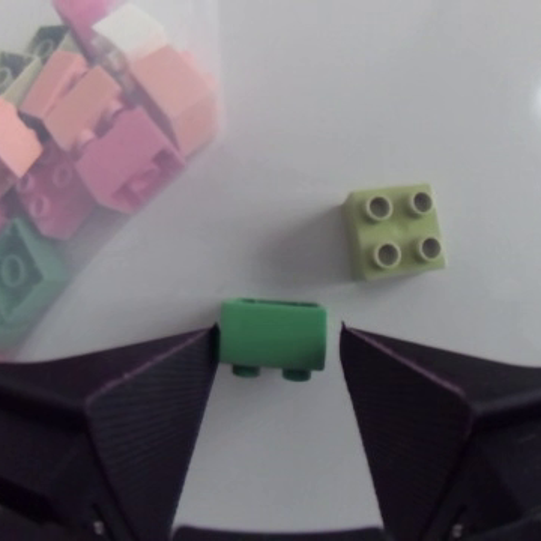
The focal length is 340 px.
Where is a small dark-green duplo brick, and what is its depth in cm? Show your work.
Pixel: (274, 334)
Opposite edges: (219, 336), (327, 343)
Size in the image = √((327 − 219)² + (343 − 336)²) = 108 px
True size ≈ 3.1 cm
Distance = focal length × true size / size in the image = 340 × 3.1 / 108 = 9.8 cm
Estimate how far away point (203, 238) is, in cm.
13.2
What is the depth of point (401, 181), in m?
0.133
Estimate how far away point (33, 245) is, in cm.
11.1
